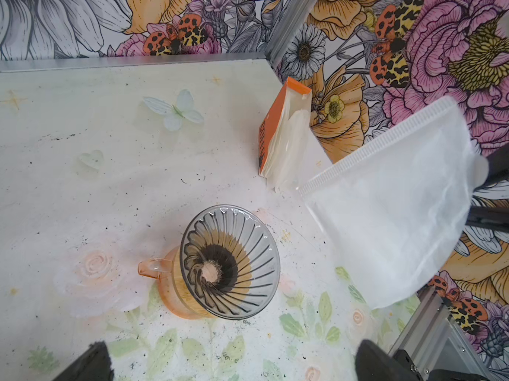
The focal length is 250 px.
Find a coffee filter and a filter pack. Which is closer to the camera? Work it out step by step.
Coffee filter: pixel (396, 215), depth ≈ 18.3 cm
Filter pack: pixel (281, 142), depth ≈ 47.0 cm
Depths: 18.3 < 47.0
Closer to the camera: coffee filter
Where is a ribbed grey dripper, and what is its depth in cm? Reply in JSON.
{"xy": [231, 262], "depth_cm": 31.5}
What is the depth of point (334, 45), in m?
0.620
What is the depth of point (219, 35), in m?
0.604
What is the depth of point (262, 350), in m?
0.391
